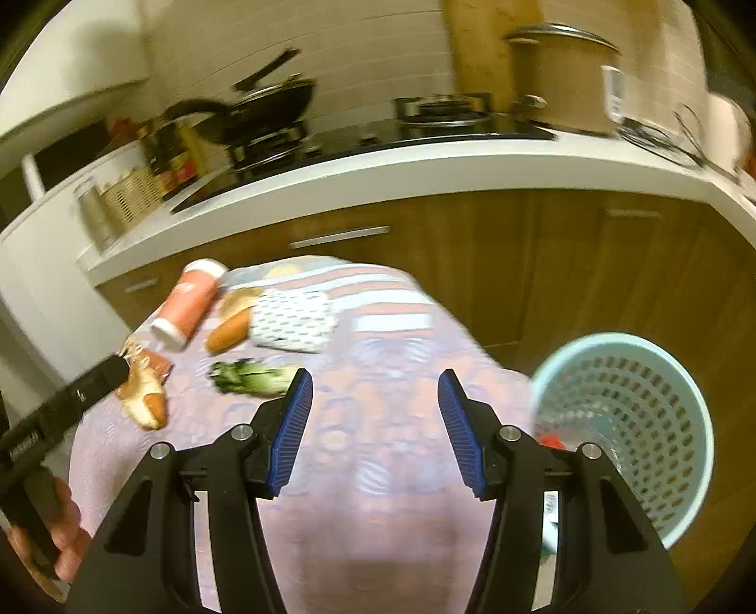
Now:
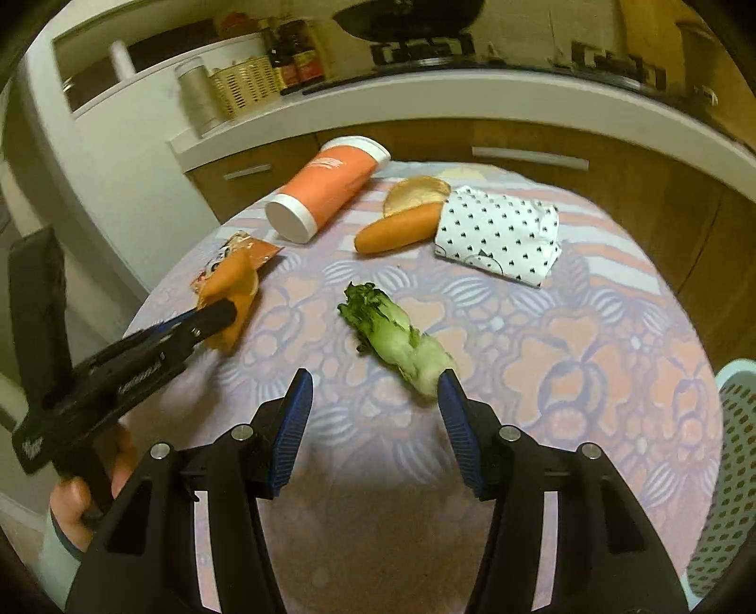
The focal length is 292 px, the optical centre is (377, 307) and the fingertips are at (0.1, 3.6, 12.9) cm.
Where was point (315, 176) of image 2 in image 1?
[178, 299]
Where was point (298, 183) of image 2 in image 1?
[169, 305]
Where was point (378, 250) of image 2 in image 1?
[221, 348]
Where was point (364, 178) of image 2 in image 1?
[211, 292]
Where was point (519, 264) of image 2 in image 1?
[302, 340]
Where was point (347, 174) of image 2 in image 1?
[198, 293]
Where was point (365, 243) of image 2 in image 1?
[212, 345]
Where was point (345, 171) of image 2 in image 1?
[197, 291]
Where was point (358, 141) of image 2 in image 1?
[204, 264]
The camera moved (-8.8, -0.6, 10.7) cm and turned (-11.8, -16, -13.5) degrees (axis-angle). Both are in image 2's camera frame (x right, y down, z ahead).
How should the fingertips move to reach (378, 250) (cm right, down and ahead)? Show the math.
Same point in image 1: (221, 348)
Lens distortion: too large to triangulate
Depth by eye ≈ 22.0 cm
Right of the camera = (x − centre x) × depth ÷ focal length = (378 − 377) × 22.0 ÷ 292 = 0.1 cm
Down from the camera = (y − centre y) × depth ÷ focal length = (250 − 307) × 22.0 ÷ 292 = -4.3 cm
Offset = (right, down, depth) − fingertips = (0.1, -4.3, 22.0) − (0.1, 3.6, 12.9) = (0.0, -7.9, 9.1) cm
Would closing now pinch that exact spot? no
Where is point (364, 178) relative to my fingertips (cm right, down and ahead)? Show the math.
Same point in image 1: (211, 292)
Lens distortion: too large to triangulate
Depth by eye ≈ 26.0 cm
Right of the camera ≈ -1.3 cm
Down from the camera ≈ -12.4 cm
Offset = (right, down, depth) − fingertips = (-1.3, -12.4, 26.0) − (0.1, 3.6, 12.9) = (-1.4, -16.0, 13.1) cm
Would closing now pinch that exact spot? no
